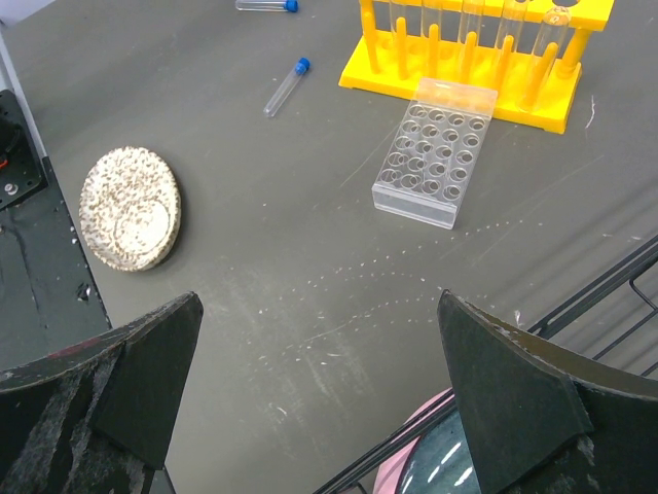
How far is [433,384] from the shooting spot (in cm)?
32.1

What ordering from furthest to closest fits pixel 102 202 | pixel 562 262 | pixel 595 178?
pixel 102 202
pixel 595 178
pixel 562 262

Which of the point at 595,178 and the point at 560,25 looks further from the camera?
the point at 595,178

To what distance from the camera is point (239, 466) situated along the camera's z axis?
0.324 metres

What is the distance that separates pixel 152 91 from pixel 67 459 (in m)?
0.531

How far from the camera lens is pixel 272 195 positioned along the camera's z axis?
41.7 cm

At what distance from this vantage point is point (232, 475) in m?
0.323

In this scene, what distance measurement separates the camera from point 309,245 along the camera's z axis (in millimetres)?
387

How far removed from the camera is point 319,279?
373mm

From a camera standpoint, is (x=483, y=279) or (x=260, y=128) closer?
(x=483, y=279)

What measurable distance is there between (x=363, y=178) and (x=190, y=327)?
294mm

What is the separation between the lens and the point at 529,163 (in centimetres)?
37.7

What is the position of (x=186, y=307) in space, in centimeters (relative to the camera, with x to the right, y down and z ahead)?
(-4.8, 1.9, 13.6)

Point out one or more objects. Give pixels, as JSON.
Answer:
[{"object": "small clear rack", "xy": [434, 149]}]

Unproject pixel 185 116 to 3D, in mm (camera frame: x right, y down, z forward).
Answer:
(-173, -161, 483)

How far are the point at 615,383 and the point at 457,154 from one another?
31.3cm

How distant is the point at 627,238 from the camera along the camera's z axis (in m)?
0.334

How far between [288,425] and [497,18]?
1.578 ft
